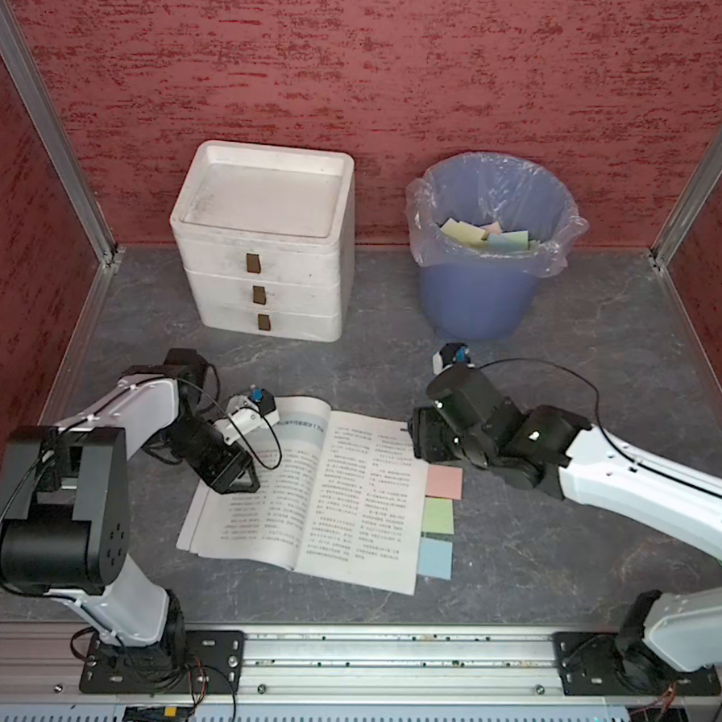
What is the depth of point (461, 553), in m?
0.846
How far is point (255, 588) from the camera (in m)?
0.815
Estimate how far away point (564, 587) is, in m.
0.818
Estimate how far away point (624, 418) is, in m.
0.990
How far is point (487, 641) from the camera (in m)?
0.781
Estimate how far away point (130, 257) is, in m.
1.223
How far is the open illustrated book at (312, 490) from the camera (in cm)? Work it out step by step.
Actual size ≈ 25.4 cm
Endpoints: (296, 572), (329, 407)
Apparent size = √((329 − 296)² + (572 − 407)²) = 168 px
Focal length ≈ 580 px
Distance from the camera = focal length × actual size / apparent size = 580 × 25.4 / 168 = 87.7 cm
